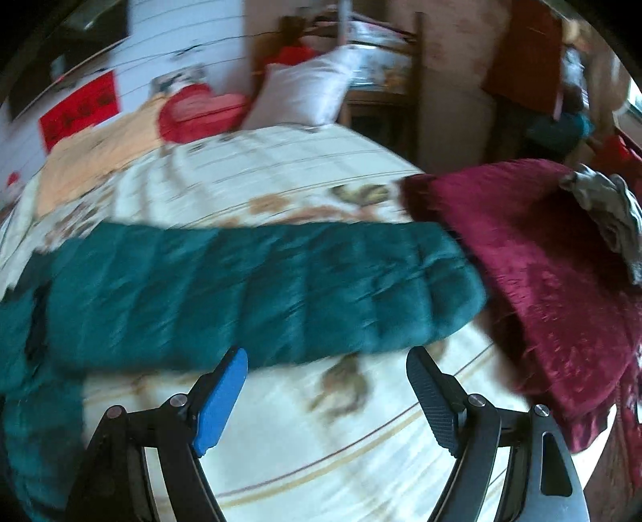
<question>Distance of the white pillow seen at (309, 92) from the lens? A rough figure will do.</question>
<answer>Approximately 50 cm</answer>
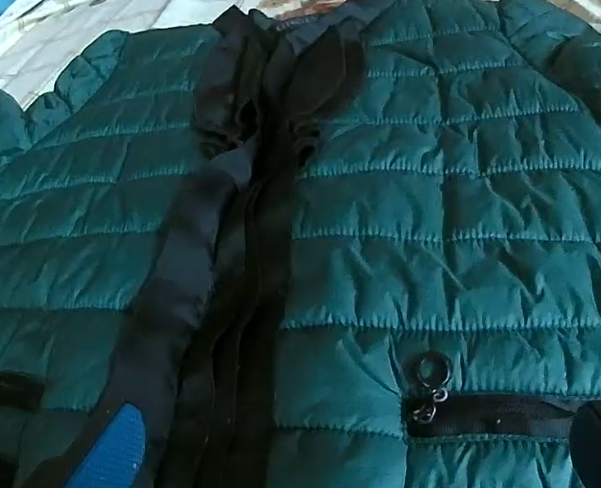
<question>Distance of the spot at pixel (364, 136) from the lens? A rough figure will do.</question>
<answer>Approximately 28 cm</answer>
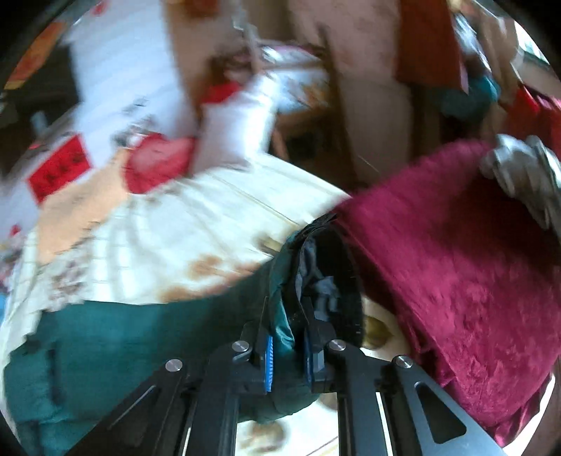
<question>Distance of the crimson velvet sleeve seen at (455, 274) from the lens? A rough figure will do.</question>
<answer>Approximately 19 cm</answer>
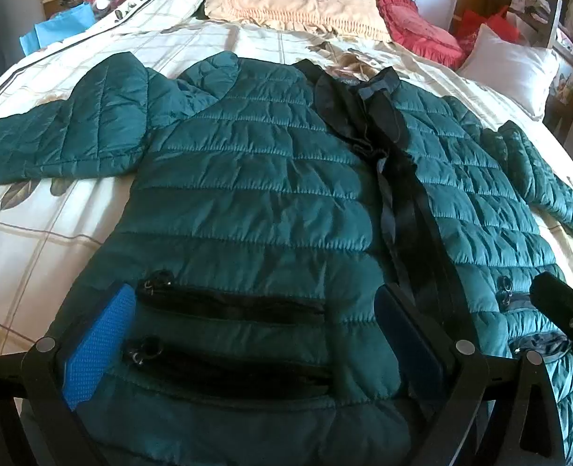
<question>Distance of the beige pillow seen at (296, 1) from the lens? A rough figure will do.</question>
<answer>Approximately 74 cm</answer>
